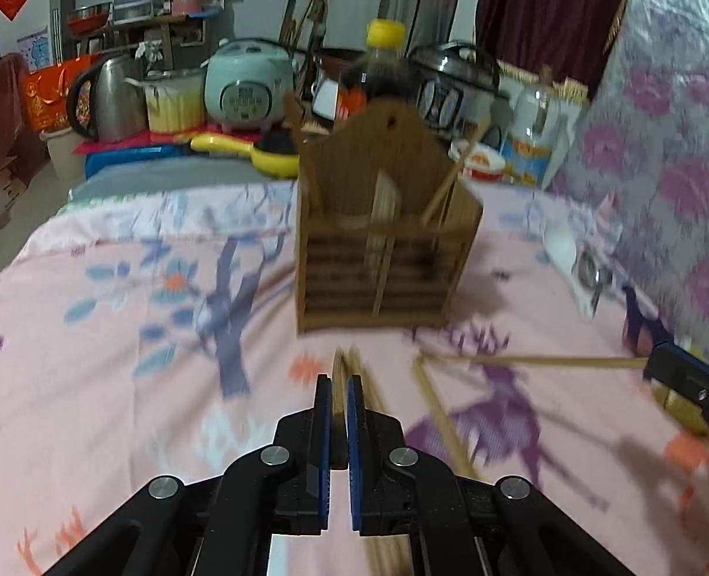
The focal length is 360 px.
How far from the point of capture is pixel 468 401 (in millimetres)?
282

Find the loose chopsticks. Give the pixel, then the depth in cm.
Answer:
(390,570), 16.9 cm

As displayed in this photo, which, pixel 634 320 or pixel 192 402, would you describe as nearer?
pixel 192 402

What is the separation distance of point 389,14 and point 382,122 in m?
2.06

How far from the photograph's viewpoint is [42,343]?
0.799 feet

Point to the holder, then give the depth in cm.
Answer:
(384,249), 28.0 cm

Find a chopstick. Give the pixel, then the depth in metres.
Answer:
(530, 361), 0.317 metres

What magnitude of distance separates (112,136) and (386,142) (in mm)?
776

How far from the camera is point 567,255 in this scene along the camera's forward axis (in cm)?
48.8

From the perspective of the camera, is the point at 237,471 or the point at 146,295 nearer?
the point at 237,471

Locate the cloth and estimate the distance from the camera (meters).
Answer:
(63, 366), 0.232 meters

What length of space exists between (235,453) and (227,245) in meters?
0.26

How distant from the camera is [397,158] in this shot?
0.966ft

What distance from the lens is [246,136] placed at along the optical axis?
29.32 inches

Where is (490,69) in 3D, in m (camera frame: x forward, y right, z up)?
(0.768, 0.361, 0.575)

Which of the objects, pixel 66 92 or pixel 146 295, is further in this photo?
pixel 66 92

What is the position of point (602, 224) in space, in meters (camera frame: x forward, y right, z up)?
(0.610, 0.516, 0.135)

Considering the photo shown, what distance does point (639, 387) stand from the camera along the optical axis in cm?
30.7

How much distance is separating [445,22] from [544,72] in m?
1.65

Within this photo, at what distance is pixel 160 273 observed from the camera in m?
0.35

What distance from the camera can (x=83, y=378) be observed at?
9.01 inches
